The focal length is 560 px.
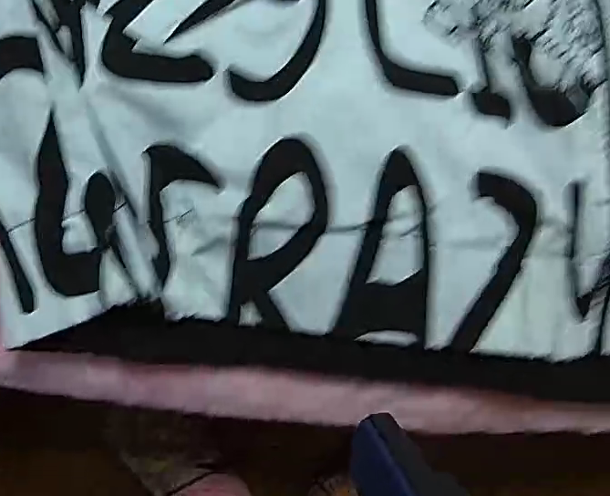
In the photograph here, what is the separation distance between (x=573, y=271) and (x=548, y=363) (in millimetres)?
46

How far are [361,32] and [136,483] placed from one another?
67.9 centimetres

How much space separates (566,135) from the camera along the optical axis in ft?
0.841

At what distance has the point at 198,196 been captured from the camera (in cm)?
23.3

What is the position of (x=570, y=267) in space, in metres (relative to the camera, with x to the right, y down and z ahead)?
(0.134, 0.008, 0.259)

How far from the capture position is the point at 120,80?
0.740 ft

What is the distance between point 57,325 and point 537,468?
917 millimetres

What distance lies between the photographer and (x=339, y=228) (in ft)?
0.800

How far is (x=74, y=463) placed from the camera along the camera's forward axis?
2.281 ft

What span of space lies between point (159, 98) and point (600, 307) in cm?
23.7

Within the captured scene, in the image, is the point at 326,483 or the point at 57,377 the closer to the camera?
the point at 57,377

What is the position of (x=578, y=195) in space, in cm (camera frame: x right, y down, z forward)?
(13.9, -2.6, 25.9)

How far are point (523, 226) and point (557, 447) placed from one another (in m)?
0.815

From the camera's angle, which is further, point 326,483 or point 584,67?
point 326,483

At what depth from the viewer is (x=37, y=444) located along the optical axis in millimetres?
687

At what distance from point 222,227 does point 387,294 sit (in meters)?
0.078

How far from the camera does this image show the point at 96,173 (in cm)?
22.1

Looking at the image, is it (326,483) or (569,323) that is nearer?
(569,323)

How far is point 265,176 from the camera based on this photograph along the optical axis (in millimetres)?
237

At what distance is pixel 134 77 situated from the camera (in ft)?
0.744

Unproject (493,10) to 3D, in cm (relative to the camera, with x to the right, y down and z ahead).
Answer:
(10.3, -11.9, 26.3)
